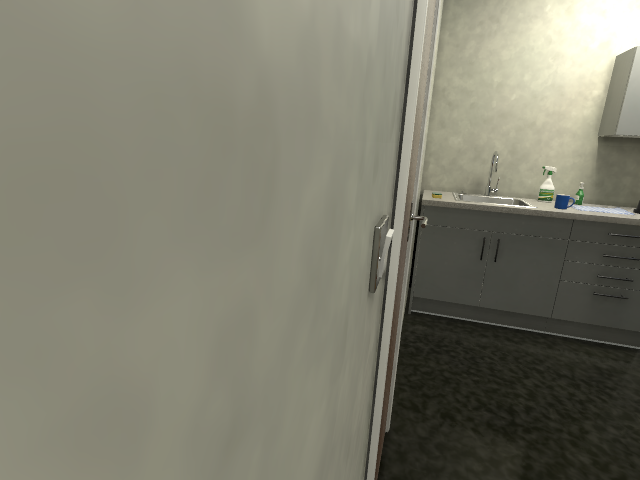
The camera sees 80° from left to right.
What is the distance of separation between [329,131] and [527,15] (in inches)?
133.53

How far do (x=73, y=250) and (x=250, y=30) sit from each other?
0.082 meters

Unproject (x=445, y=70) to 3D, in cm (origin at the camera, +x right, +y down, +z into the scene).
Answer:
(100.0, -135.1, 302.0)

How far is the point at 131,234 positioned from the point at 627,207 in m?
3.678

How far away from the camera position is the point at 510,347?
255.1 centimetres

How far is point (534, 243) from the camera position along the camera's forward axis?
2.598 meters

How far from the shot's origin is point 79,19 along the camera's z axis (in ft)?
0.195

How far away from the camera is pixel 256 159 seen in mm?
126

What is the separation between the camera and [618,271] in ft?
8.187

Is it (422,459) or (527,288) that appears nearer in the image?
(422,459)

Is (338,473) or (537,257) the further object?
(537,257)

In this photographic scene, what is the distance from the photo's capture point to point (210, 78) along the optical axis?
0.313 feet

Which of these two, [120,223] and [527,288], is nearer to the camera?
[120,223]

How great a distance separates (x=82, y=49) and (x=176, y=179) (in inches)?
1.25

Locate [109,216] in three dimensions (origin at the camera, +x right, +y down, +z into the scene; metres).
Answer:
(-0.039, -0.004, 0.070)

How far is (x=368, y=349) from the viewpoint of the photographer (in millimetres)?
570

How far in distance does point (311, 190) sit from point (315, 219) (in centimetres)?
1.9

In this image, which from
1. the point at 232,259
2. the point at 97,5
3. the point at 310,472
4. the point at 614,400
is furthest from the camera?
the point at 614,400

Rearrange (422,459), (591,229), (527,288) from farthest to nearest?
1. (527,288)
2. (591,229)
3. (422,459)

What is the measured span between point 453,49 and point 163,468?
3442 millimetres

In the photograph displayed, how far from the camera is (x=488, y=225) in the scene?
8.704 ft

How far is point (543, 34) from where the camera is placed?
2.788 metres

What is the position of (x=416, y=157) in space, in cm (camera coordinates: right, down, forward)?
(34.0, -29.1, 133.6)
